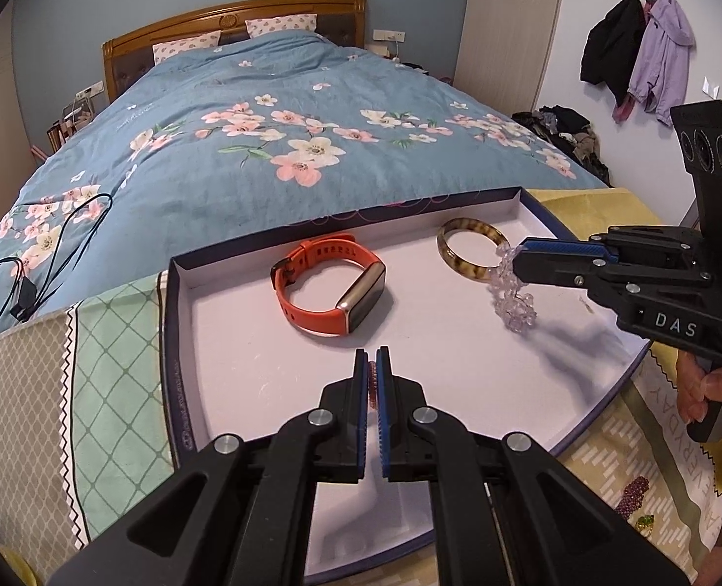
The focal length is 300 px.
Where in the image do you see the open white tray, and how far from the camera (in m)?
(209, 316), 0.176 m

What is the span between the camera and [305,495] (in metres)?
0.06

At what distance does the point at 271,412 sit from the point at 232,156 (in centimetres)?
39.0

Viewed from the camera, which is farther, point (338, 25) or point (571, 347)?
point (338, 25)

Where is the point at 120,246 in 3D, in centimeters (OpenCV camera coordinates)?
(-30.1, -5.3, 28.6)

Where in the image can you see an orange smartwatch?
[331, 287]

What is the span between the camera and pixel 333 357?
167 mm

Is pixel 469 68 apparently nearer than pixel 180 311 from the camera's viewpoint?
No

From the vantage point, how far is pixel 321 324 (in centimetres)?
16.4

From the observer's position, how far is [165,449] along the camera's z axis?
12.2 cm

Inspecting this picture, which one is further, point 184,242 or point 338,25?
point 338,25

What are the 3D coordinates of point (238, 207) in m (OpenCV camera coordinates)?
(-0.156, -0.107, 0.350)

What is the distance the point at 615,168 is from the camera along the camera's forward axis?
109.7cm

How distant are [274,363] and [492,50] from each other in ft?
8.13

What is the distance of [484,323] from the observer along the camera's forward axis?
186 mm

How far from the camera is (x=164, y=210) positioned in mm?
323

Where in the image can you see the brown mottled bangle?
(470, 247)

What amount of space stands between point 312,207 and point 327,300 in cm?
22.1

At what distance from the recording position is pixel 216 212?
0.34 metres

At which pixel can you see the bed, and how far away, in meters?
[267, 125], 0.489 meters

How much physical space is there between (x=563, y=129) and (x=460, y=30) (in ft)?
4.62
